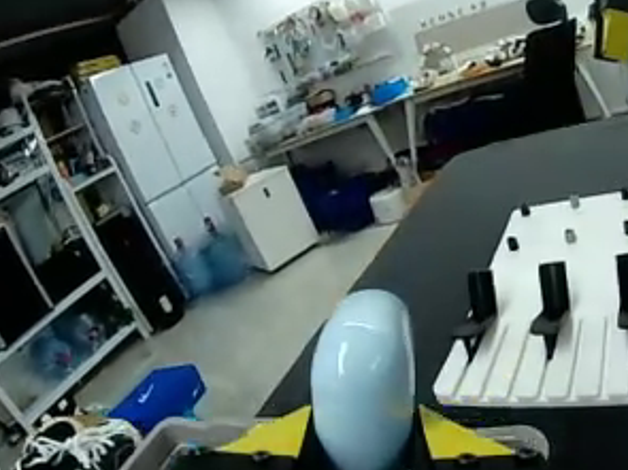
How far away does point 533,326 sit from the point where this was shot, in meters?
The depth is 0.268 m.
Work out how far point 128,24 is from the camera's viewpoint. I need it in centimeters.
The camera is 369.4 cm from point 128,24.
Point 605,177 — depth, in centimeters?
Roughly 48.0 cm from the viewpoint.
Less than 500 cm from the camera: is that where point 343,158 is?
yes
